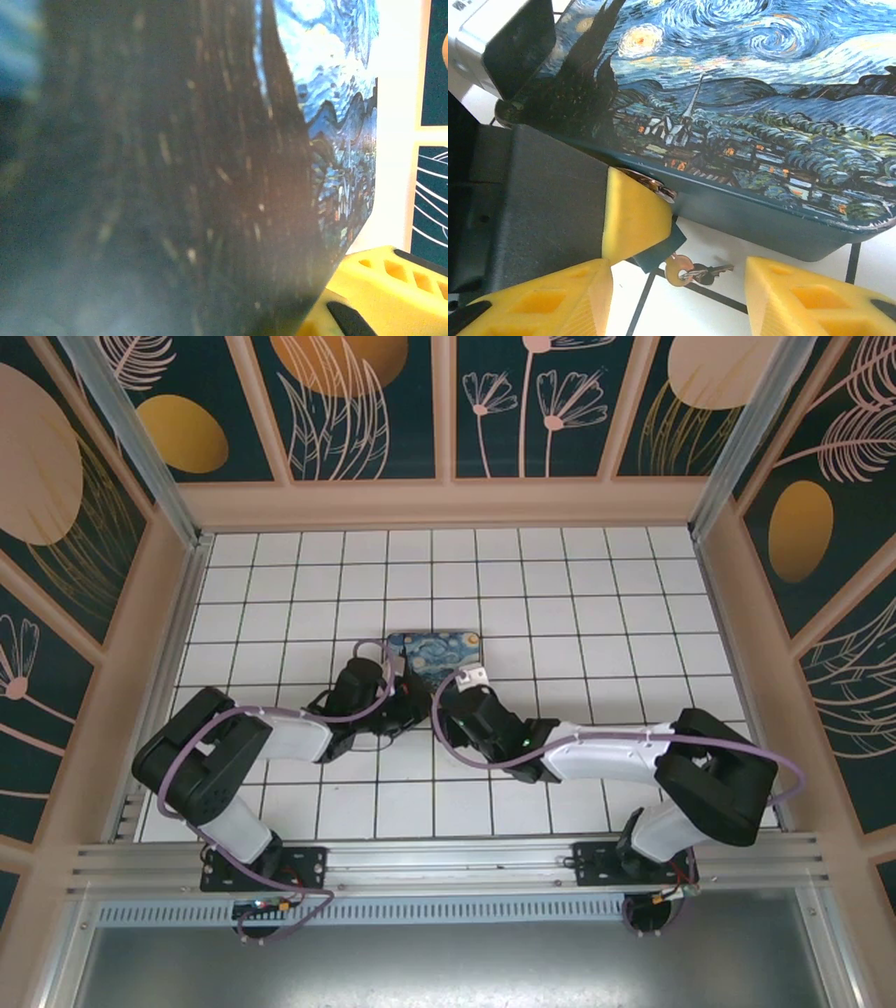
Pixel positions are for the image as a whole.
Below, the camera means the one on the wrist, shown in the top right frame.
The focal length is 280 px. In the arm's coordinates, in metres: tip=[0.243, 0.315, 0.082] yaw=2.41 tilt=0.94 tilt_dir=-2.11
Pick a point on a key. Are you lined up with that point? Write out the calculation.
Key: at (720, 268)
Where the gripper would land if lowered vertically: (710, 285)
Error right in the image ≈ 0.007 m
Error up in the image ≈ 0.009 m
Image right, in the arm's axes = (cos(yaw), sin(yaw)) = (cos(2.41), sin(2.41)) = (-0.744, 0.668)
Image up, in the arm's axes = (-sin(yaw), cos(yaw)) = (-0.668, -0.744)
Move = error right × image right + error up × image up = 0.007 × (-0.744, 0.668) + 0.009 × (-0.668, -0.744) = (-0.011, -0.002) m
Goal = tip + move = (0.243, 0.315) + (-0.011, -0.002) = (0.232, 0.313) m
Distance to move = √((-0.011)² + (-0.002)²) = 0.011 m
Lined up (within 0.02 m)? 0.011 < 0.02, so yes
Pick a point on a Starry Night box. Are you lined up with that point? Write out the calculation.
Starry Night box: at (742, 119)
Where the gripper would land if lowered vertically: (710, 285)
Error right in the image ≈ 0.028 m
Error up in the image ≈ 0.054 m
Image right, in the arm's axes = (cos(yaw), sin(yaw)) = (cos(2.41), sin(2.41)) = (-0.744, 0.668)
Image up, in the arm's axes = (-sin(yaw), cos(yaw)) = (-0.668, -0.744)
Move = error right × image right + error up × image up = 0.028 × (-0.744, 0.668) + 0.054 × (-0.668, -0.744) = (-0.057, -0.021) m
Goal = tip + move = (0.243, 0.315) + (-0.057, -0.021) = (0.186, 0.294) m
Distance to move = √((-0.057)² + (-0.021)²) = 0.061 m
Lined up (within 0.02 m)? 0.061 ≥ 0.02, so no
